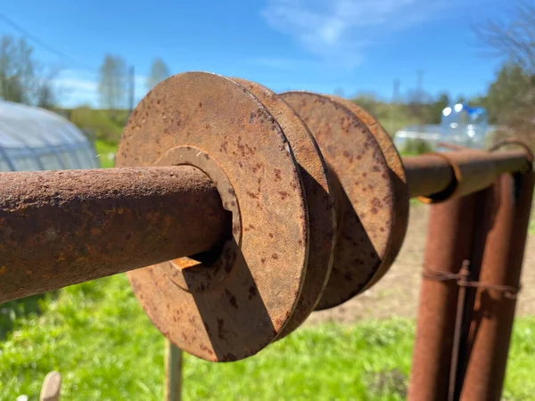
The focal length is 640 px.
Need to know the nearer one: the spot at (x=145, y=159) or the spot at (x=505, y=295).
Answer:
the spot at (x=145, y=159)
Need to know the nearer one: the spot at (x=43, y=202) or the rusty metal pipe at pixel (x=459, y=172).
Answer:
the spot at (x=43, y=202)
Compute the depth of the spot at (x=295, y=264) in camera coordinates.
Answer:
27.8 inches
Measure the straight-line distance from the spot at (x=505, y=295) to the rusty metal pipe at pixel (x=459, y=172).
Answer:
16.1 inches
